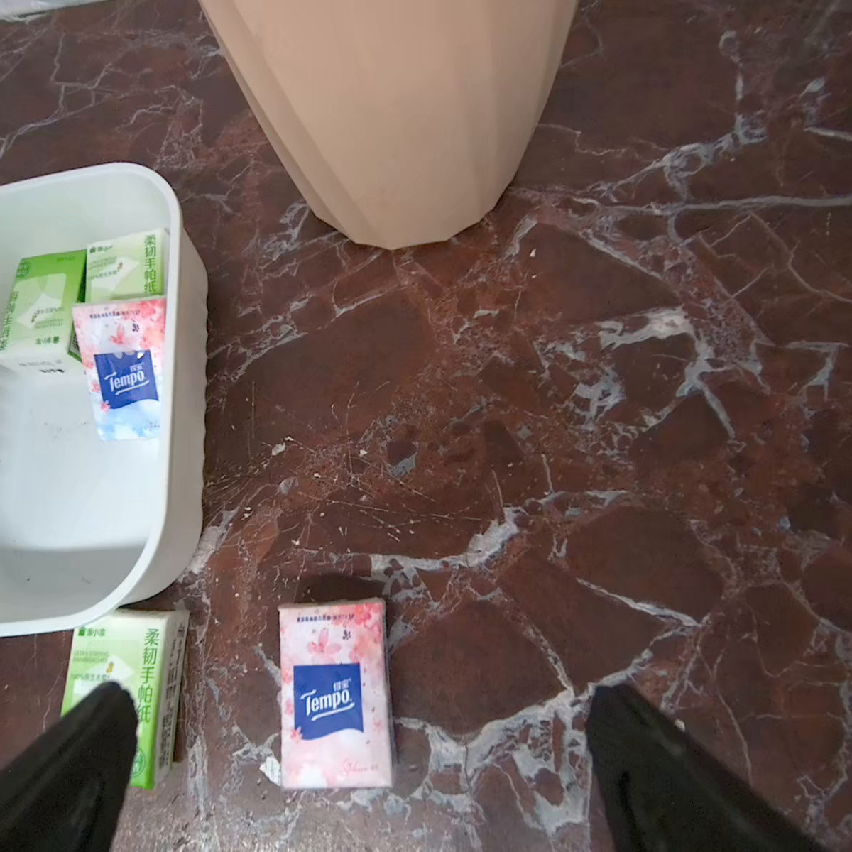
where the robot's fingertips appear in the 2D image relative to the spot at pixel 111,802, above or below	above
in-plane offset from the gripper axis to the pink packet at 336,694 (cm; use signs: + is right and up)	-1.3, -11.7
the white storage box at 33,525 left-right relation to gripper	left
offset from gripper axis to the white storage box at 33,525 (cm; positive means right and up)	-20.8, -9.7
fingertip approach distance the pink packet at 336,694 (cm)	8.6
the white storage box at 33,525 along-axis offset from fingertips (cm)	17.9
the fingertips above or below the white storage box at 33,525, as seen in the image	below
